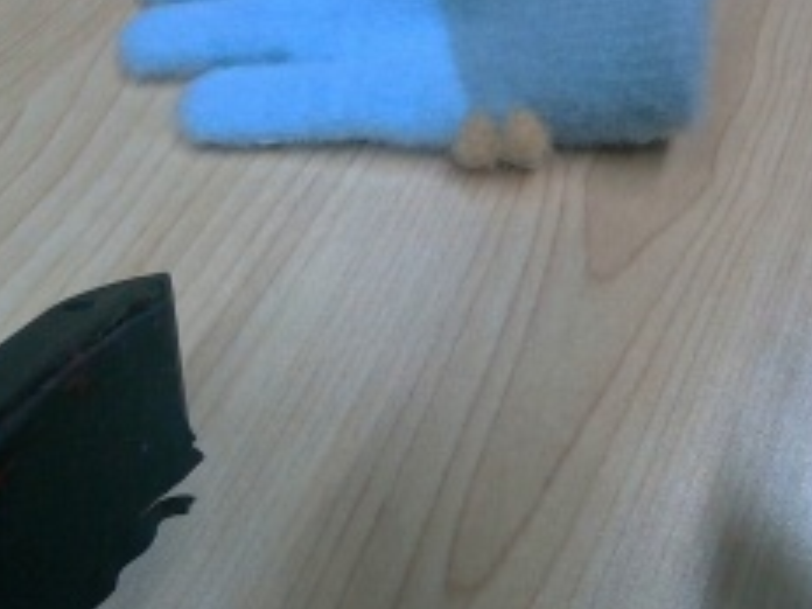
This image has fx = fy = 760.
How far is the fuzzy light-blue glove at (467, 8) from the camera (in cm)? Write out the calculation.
Physical span ≈ 12.1 cm
Endpoints: (148, 8), (708, 8)
Span in the image = 708 − 148 = 560 px
Depth = focal length × physical span / span in the image = 760 × 12.1 / 560 = 16.4 cm
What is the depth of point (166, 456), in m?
0.086
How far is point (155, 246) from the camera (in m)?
0.145
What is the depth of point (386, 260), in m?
0.141
